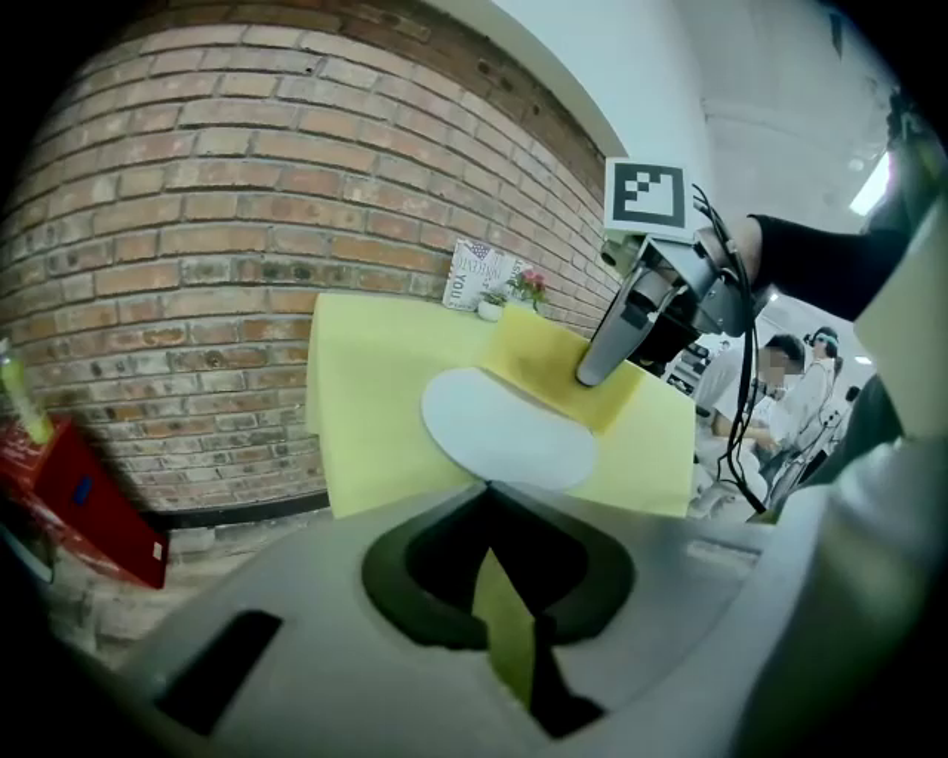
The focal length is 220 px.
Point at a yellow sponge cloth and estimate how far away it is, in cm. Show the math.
Location: (531, 354)
Edge pixels: (493, 333), (625, 404)
Apparent span = sqrt((625 - 493)**2 + (404 - 333)**2) = 150 px
Real span ~ 14.1 cm
Depth = focal length * real span / apparent span = 220 * 14.1 / 150 = 20.7 cm
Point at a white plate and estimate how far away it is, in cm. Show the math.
Location: (489, 427)
Edge pixels: (423, 392), (582, 479)
Apparent span = sqrt((582 - 423)**2 + (479 - 392)**2) = 181 px
Real span ~ 13.8 cm
Depth = focal length * real span / apparent span = 220 * 13.8 / 181 = 16.8 cm
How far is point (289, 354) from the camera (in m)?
0.40
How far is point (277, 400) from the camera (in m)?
0.42
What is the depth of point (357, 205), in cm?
33.9
